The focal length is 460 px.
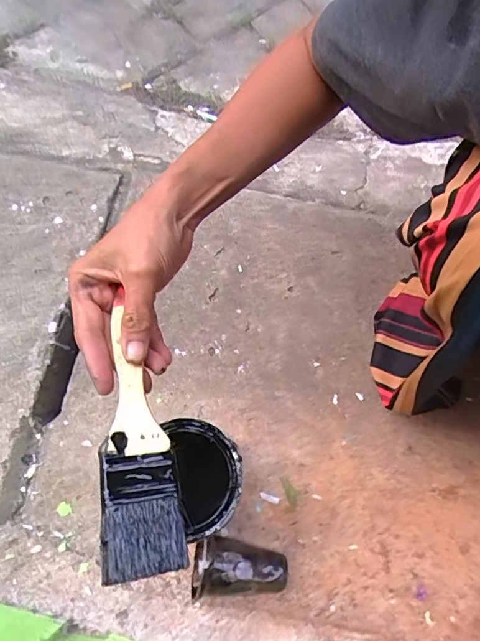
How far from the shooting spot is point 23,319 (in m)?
0.56

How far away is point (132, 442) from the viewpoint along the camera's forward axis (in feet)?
0.93

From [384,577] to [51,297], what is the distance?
1.638 feet

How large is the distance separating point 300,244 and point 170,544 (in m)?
0.42

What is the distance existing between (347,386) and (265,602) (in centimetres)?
24.9

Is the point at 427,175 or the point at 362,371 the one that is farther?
the point at 427,175

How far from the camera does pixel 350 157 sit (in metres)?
0.69

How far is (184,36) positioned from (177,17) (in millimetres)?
44

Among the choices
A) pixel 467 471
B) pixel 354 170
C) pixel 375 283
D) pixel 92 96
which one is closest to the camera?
pixel 467 471

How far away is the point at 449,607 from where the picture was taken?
1.600ft

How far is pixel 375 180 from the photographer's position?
2.151 feet

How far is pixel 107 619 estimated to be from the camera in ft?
1.54

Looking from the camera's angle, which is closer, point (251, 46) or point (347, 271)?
point (347, 271)

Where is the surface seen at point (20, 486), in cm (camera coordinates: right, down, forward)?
(-25.0, 19.0, 52.5)

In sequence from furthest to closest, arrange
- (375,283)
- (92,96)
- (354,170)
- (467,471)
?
(92,96) > (354,170) > (375,283) > (467,471)

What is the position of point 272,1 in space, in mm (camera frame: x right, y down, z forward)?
(57, -564, 814)

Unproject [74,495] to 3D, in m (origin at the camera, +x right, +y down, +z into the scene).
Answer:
(-0.184, 0.194, 0.512)

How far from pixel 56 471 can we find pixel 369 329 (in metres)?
0.40

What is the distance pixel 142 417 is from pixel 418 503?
37.5cm

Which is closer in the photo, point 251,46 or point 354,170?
point 354,170

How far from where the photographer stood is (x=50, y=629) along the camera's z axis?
43.1cm

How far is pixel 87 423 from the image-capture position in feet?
1.75

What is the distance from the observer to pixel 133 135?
68.4 centimetres
